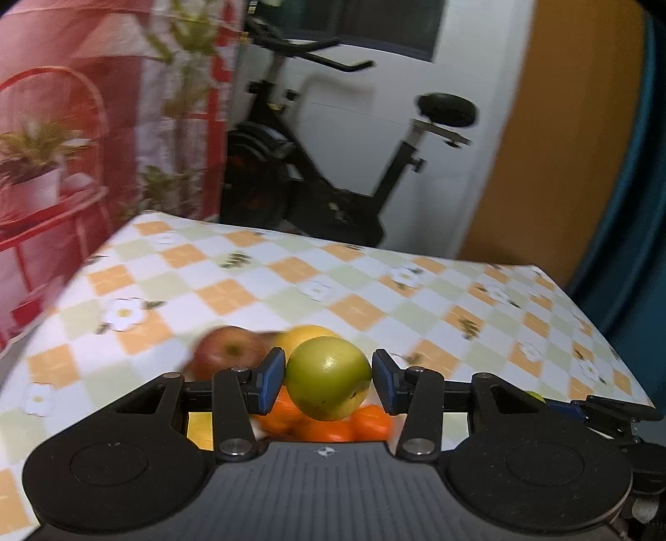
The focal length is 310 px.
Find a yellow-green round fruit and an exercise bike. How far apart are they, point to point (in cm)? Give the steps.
Yellow-green round fruit: at (327, 374), depth ≈ 14.1 cm
Exercise bike: at (260, 190), depth ≈ 117.1 cm
Gap across the image ≈ 47.9 cm
Depth gap = 117.1 - 14.1 = 103.0 cm
Straight-line distance = √(gap across the image² + depth gap²) = √(47.9² + 103.0²) = 113.6 cm
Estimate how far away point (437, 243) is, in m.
1.32
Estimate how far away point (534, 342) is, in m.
0.39
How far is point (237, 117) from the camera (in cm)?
126.1
